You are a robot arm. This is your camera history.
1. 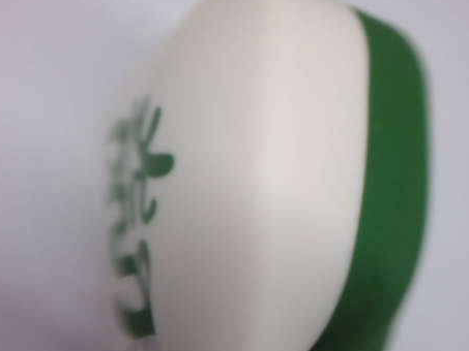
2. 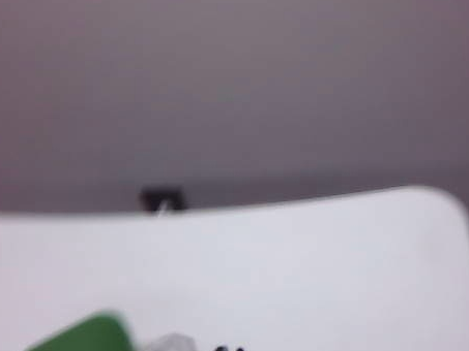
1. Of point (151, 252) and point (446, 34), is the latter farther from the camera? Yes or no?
Yes
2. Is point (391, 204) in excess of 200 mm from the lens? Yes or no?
Yes
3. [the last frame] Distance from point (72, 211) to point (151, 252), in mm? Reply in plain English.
Somewhere around 660 mm.
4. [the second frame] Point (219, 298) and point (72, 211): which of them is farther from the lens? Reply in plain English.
Point (72, 211) is farther.
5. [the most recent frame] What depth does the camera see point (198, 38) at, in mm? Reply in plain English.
Looks like 730 mm.
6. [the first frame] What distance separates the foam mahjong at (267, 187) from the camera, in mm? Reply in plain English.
It's 76 mm away.
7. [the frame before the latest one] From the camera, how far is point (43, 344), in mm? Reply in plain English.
The depth is 139 mm.
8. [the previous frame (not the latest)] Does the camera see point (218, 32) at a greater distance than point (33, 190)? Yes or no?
No
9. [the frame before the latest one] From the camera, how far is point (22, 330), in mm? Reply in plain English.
I'd estimate 137 mm.
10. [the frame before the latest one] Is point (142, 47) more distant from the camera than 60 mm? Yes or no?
Yes
